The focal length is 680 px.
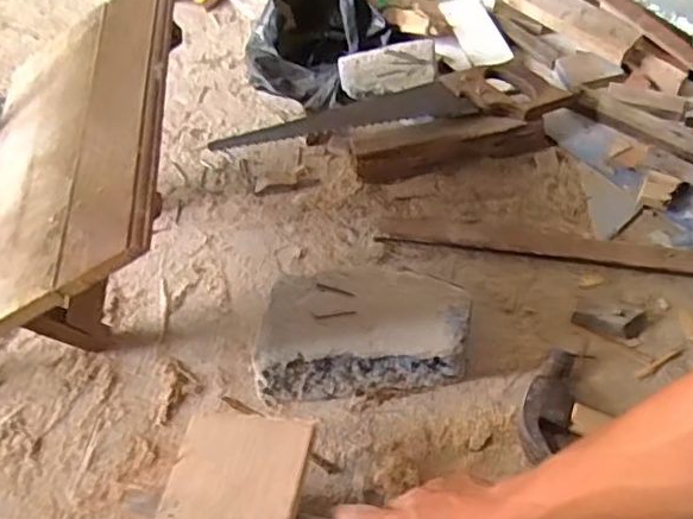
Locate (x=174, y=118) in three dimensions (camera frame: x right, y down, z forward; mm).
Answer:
(-220, -185, 945)

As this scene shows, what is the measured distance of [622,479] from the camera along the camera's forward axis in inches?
13.71

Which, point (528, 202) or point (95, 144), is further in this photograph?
point (528, 202)

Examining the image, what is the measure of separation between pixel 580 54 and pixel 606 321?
1.375 ft

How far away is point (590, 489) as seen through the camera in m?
0.372

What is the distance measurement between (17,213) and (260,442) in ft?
0.908

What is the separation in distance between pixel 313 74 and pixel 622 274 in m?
0.467

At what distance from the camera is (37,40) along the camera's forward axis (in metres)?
1.065

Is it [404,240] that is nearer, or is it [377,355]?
[377,355]

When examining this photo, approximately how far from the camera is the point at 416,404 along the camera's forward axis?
0.676 metres

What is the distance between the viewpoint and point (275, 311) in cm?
67.5

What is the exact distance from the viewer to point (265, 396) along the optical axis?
68.6 centimetres

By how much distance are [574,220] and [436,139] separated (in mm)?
194

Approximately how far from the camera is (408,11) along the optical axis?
95.0 cm

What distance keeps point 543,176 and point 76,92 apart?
514mm

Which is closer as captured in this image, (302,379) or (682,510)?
(682,510)

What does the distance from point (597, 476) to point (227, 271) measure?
1.720 feet

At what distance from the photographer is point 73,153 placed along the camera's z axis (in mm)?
606

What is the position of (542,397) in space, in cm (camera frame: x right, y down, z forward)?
(19.0, 13.3, 62.7)

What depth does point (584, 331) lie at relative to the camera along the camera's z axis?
687 millimetres

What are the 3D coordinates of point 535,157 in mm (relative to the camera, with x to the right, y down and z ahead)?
(243, -130, 840)

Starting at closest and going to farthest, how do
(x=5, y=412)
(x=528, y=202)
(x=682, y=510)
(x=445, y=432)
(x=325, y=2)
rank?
(x=682, y=510)
(x=445, y=432)
(x=5, y=412)
(x=528, y=202)
(x=325, y=2)

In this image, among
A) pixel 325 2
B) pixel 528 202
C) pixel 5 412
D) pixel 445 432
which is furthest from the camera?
pixel 325 2
